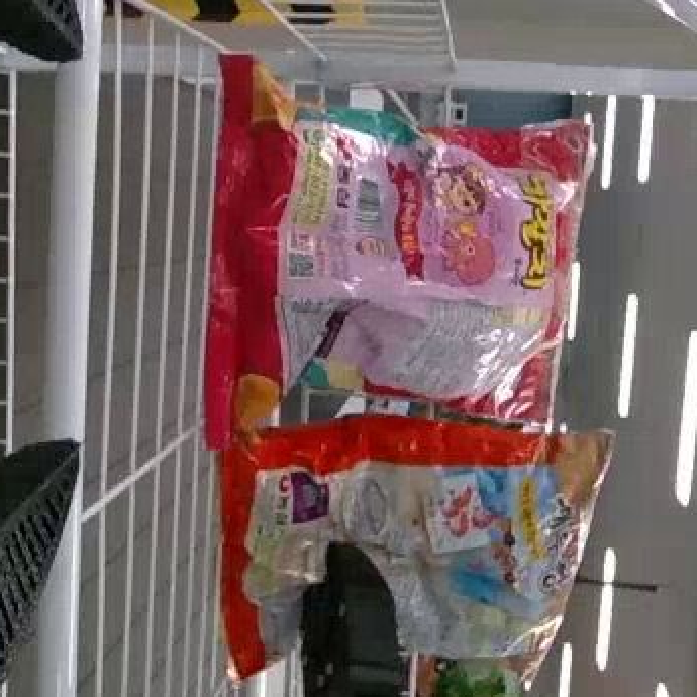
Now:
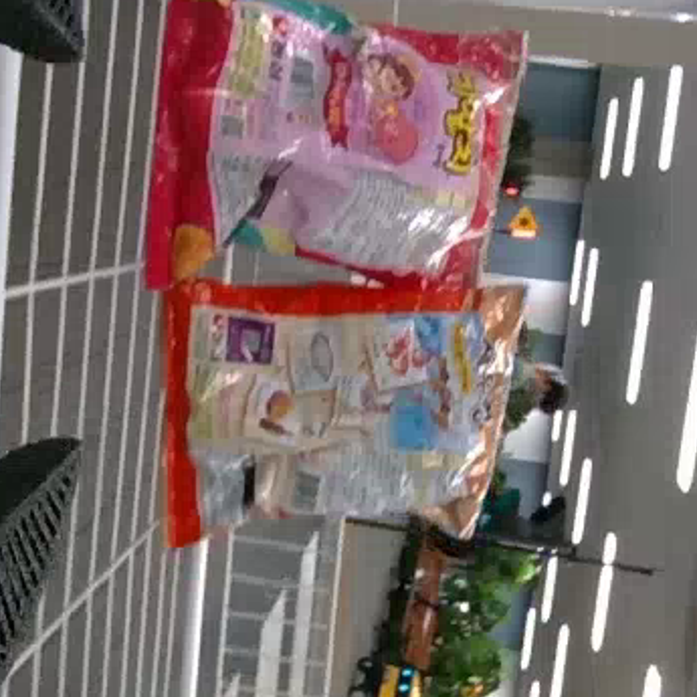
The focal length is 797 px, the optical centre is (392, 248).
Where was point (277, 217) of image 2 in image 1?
[345, 352]
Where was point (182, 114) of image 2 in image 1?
[244, 252]
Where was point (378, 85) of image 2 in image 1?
[450, 203]
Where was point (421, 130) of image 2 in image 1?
[497, 247]
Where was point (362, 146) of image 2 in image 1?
[438, 274]
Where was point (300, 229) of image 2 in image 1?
[370, 364]
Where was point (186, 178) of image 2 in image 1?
[250, 322]
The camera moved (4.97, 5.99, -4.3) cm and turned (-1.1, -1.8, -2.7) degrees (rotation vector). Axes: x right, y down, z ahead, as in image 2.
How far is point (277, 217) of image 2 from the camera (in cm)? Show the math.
In image 1: (345, 352)
Lens distortion: small
With the camera's turn undone = (345, 352) rotated by (1.1, 1.8, 2.7) degrees = (366, 335)
Parallax in y = 335 - 217 = 118 px
Pixels from centre = 335 - 248 = 87 px
Depth = (focal length * move down - pixels from centre * move ahead) / parallax = (797 * 5.99 - 87 * (-4.3)) / 118 = (4774.03 - (-374.1)) / 118 = 5148.13 / 118 = 43.6 cm
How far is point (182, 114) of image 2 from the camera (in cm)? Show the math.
In image 1: (244, 252)
Lens distortion: small
With the camera's turn undone = (244, 252) rotated by (1.1, 1.8, 2.7) degrees = (270, 230)
Parallax in y = 230 - 114 = 116 px
Pixels from centre = 230 - 248 = -18 px
Depth = (focal length * move down - pixels from centre * move ahead) / parallax = (797 * 5.99 - (-18) * (-4.3)) / 116 = (4774.03 - 77.4) / 116 = 4696.63 / 116 = 40.5 cm
